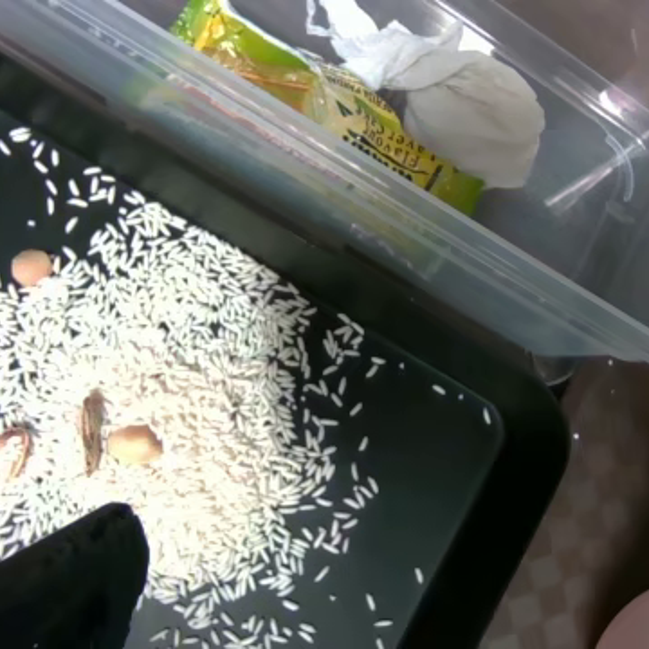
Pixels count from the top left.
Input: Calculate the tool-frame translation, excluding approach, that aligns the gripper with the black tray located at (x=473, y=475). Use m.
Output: right 0.026 metres, down 0.088 metres
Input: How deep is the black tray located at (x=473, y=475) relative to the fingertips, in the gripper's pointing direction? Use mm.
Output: about 119 millimetres
